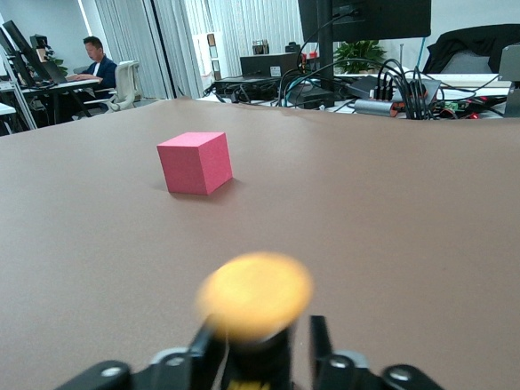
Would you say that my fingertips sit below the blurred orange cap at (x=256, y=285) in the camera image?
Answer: Yes.
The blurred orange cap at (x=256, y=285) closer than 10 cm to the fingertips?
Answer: Yes.
